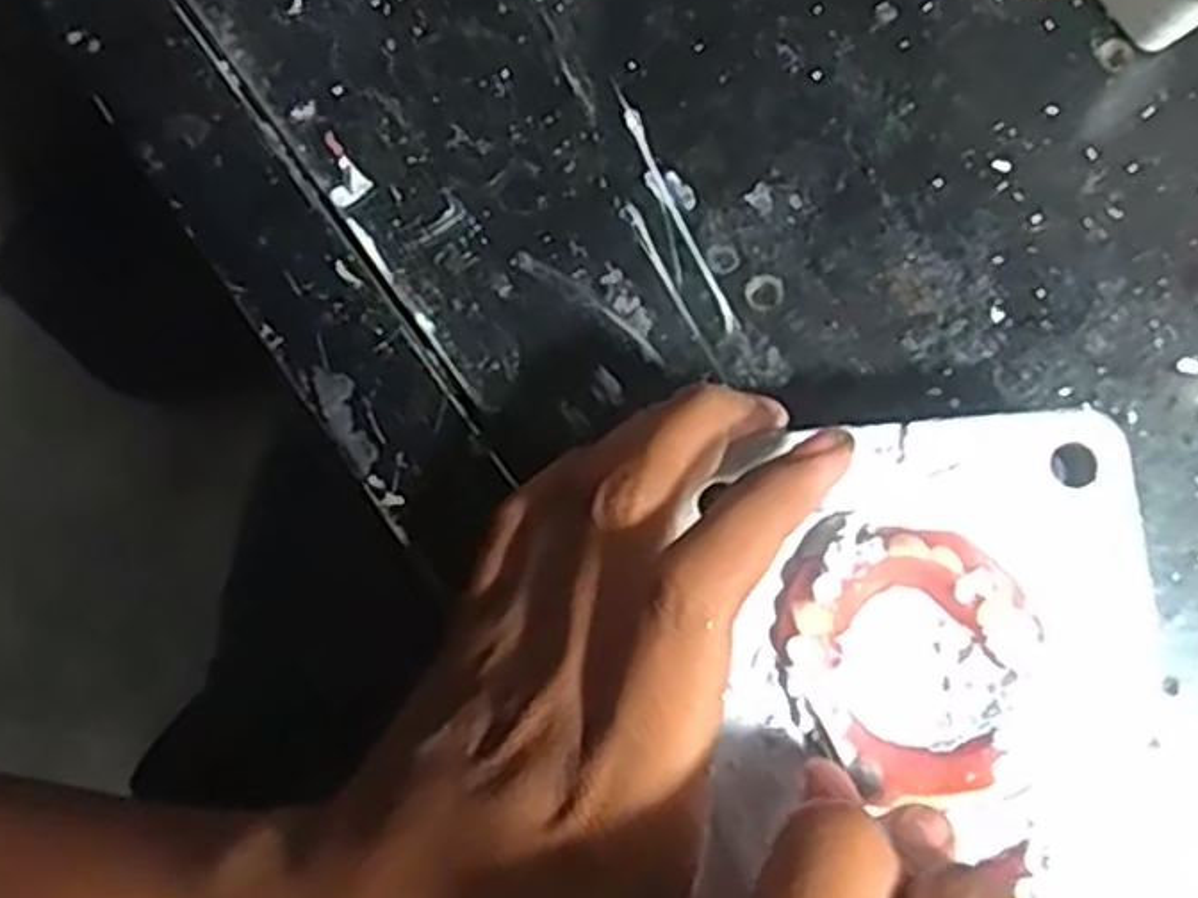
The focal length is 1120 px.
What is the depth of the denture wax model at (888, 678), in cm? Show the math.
Edge pixels: (898, 524), (898, 806)
Actual span ≈ 6.3 cm
Apparent span = 806 - 524 = 282 px
Distance = focal length × actual span / apparent span = 1120 × 6.3 / 282 = 25.0 cm
